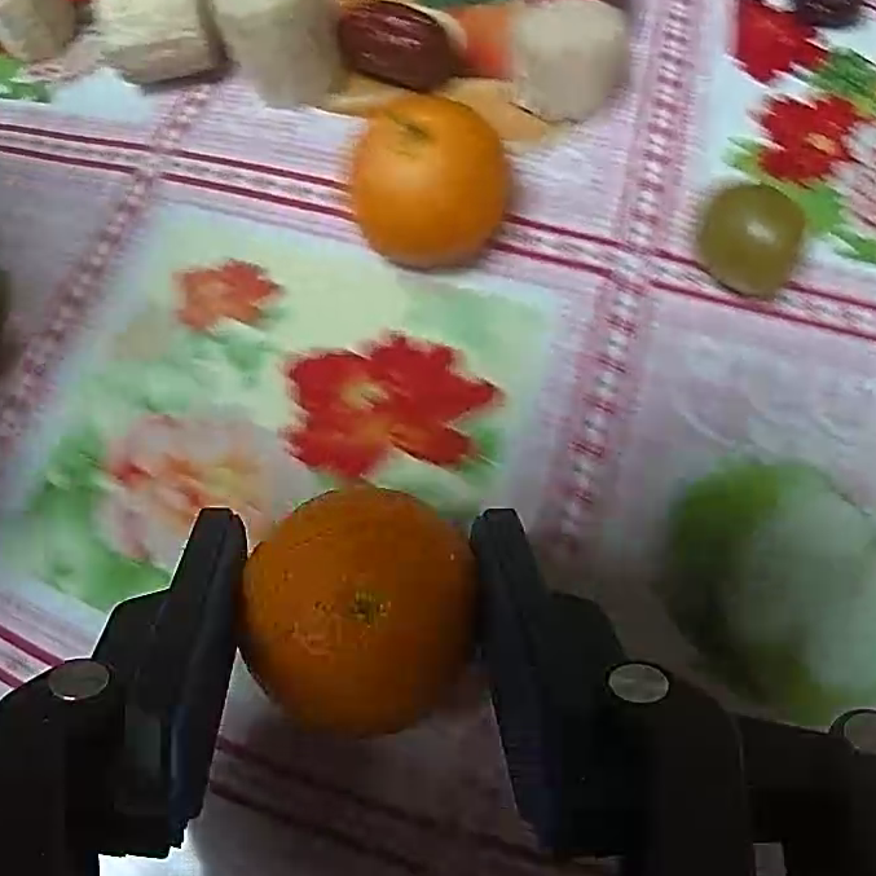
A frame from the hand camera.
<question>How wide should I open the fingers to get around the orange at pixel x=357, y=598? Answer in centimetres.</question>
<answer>3.1 centimetres</answer>
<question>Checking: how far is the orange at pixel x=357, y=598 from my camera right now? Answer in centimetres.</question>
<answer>The camera is 9.6 centimetres from the orange at pixel x=357, y=598.</answer>
